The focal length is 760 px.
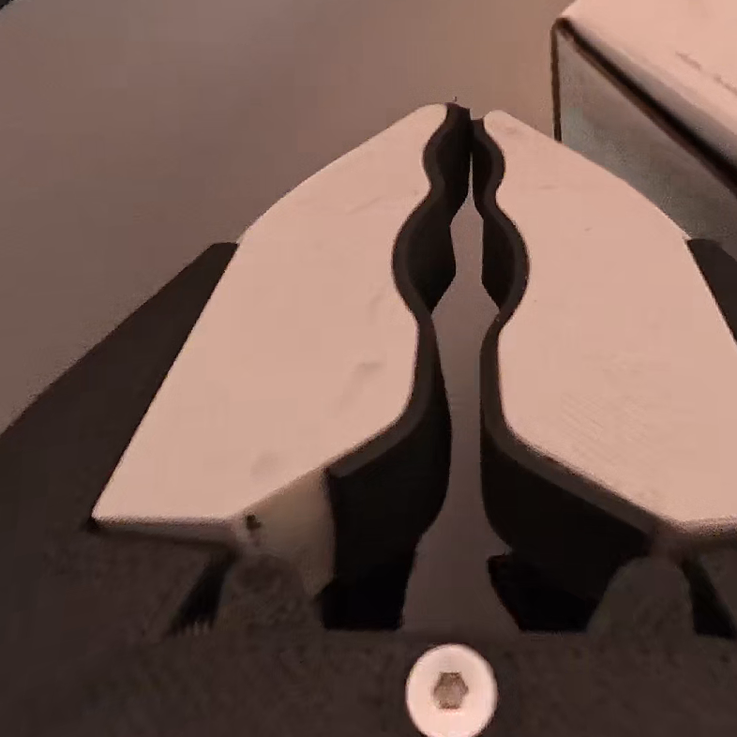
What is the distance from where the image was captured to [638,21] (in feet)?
0.362

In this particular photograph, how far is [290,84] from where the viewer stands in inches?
9.66

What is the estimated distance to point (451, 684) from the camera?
59 mm

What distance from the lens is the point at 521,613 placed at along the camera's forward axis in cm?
20.8

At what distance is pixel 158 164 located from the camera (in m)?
0.253

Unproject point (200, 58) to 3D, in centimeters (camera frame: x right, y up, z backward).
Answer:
(-5.9, 11.0, -25.6)

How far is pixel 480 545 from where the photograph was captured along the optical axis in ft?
0.696

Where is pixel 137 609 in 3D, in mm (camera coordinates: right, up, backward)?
(-17, -17, -68)

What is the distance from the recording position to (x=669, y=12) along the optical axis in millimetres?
109

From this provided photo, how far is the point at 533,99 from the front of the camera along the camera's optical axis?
223mm

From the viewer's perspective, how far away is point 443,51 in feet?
0.763
